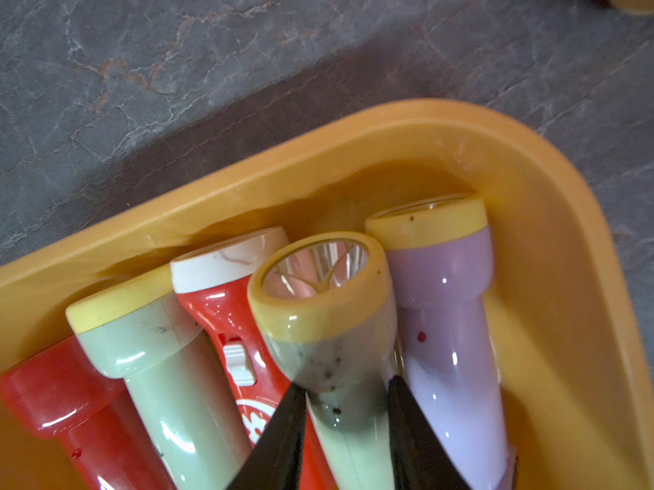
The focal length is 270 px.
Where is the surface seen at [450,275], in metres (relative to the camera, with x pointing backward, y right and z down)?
(-0.091, 0.042, 0.010)

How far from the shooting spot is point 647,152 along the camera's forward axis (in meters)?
0.113

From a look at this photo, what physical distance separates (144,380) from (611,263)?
0.163m

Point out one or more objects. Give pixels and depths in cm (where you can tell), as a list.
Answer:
- white-headed red flashlight (218, 306): 10.5 cm
- plain red flashlight (61, 393): 12.1 cm
- boxed lilac flashlight (443, 296): 9.3 cm
- storage box (550, 255)
- pale green flashlight (319, 306): 7.3 cm
- bench (125, 84): 15.0 cm

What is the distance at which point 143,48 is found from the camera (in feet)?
0.479

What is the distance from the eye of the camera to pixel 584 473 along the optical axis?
95 mm

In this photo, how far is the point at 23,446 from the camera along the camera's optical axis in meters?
0.130

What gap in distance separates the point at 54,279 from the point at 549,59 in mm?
214

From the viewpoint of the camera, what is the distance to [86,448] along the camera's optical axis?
0.415ft

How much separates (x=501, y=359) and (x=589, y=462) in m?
0.043

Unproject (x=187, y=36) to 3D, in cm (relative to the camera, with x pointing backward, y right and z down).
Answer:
(-14.1, -7.0, -9.8)

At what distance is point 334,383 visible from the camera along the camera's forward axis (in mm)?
79

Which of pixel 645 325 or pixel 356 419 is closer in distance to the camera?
pixel 356 419

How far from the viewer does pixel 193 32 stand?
0.141m

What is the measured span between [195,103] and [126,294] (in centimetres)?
9.2

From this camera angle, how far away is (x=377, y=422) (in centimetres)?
9.3

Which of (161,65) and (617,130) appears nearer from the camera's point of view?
(617,130)

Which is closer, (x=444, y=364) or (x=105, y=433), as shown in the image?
(x=444, y=364)
